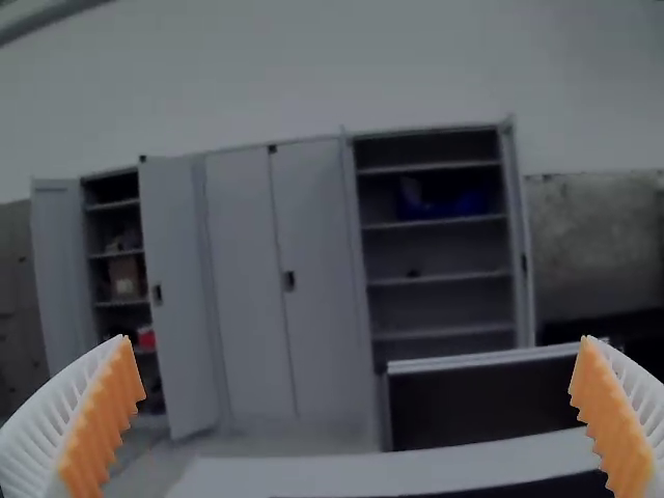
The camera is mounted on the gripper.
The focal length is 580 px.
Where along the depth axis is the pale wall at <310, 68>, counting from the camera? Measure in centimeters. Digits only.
390.3
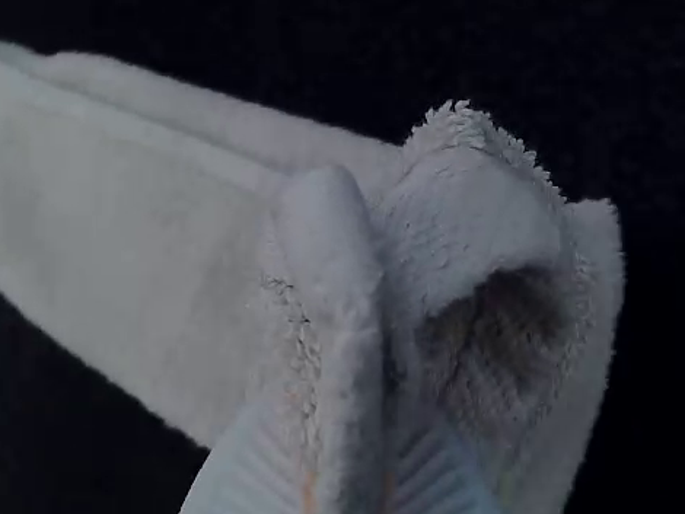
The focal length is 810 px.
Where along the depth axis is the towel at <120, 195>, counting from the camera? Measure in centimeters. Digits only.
25.4
